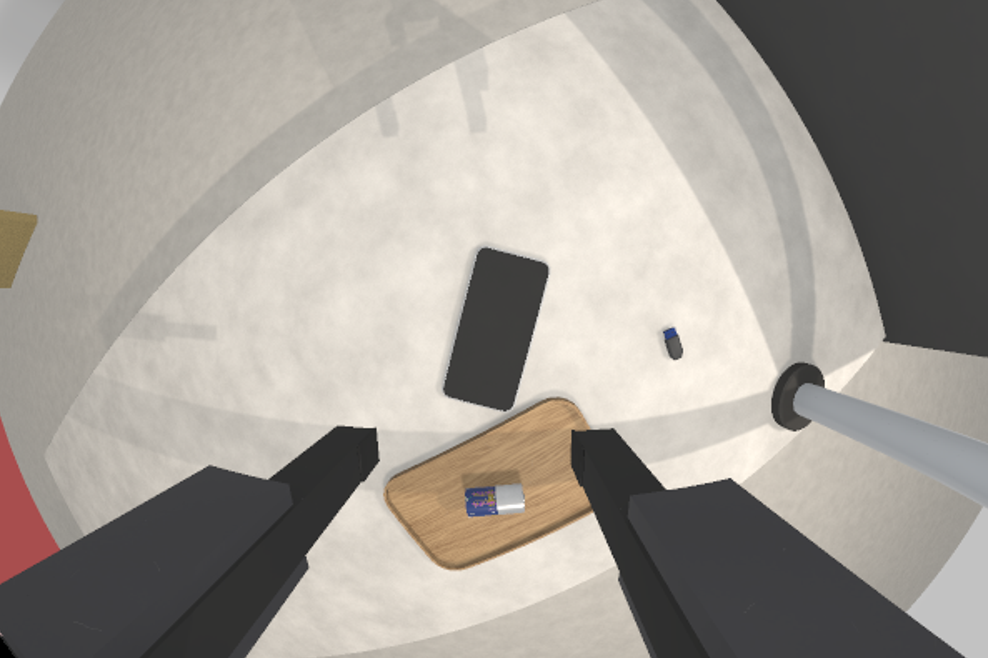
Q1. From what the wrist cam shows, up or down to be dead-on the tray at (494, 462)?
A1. The gripper, to aim squarely at the tray, must move in the image down.

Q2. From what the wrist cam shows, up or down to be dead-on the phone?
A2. The gripper, to aim squarely at the phone, must move in the image up.

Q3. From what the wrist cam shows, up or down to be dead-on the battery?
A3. The gripper, to aim squarely at the battery, must move in the image down.

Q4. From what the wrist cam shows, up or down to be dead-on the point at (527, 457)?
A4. The gripper, to aim squarely at the point at (527, 457), must move in the image down.

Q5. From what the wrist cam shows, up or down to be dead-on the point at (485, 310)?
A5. The gripper, to aim squarely at the point at (485, 310), must move in the image up.

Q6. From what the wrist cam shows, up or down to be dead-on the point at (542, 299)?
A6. The gripper, to aim squarely at the point at (542, 299), must move in the image up.

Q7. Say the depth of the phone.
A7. The z-distance from the camera to the phone is 38.0cm.

